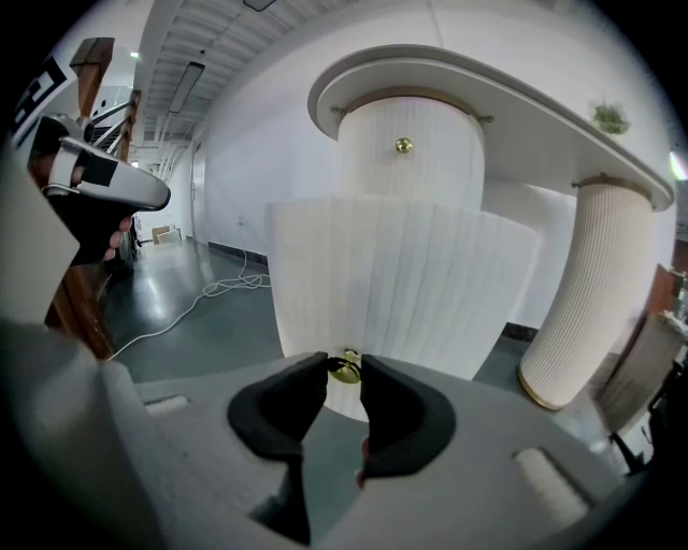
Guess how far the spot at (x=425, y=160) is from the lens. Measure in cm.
22.0

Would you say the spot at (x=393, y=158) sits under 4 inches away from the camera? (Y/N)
N.

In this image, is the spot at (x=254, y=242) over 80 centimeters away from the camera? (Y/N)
Y.

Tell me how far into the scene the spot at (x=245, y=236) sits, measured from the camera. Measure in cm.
150.7

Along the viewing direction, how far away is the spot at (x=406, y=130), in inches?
8.3

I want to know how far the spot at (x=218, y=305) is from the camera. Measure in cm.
79.4

